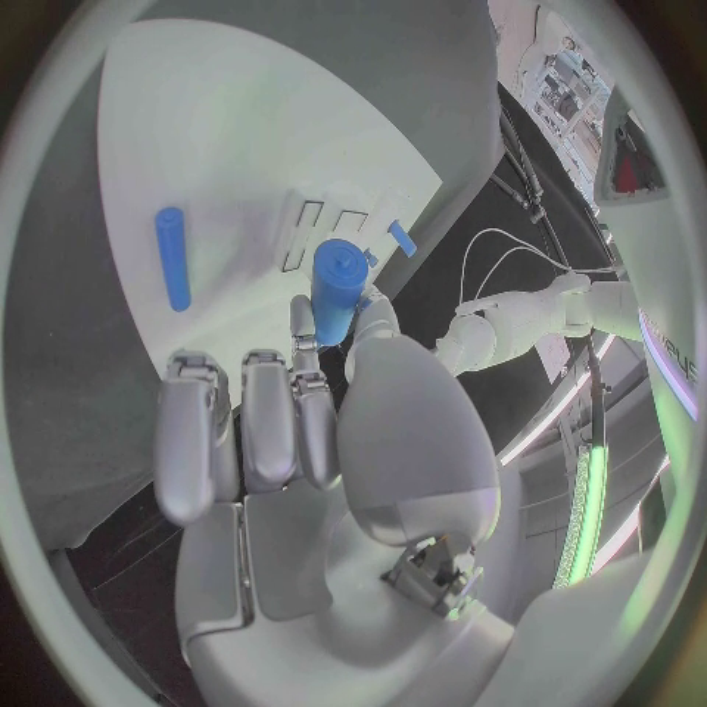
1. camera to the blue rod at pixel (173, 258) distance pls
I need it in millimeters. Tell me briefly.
69 mm or so.
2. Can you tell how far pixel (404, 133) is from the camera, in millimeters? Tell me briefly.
131 mm or so.
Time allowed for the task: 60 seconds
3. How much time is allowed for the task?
The time allowed is 60 seconds.
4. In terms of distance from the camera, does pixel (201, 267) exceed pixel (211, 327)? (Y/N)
N
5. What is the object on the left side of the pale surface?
A blue rod
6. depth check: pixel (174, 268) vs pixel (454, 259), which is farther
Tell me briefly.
That would be pixel (454, 259).
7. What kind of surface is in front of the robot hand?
It is a flat, pale surface like a white board or tabletop.
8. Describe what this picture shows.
A robot hand holds a blue cylinder near a pale surface with other blue pieces on it, while another robot arm is visible to the right.
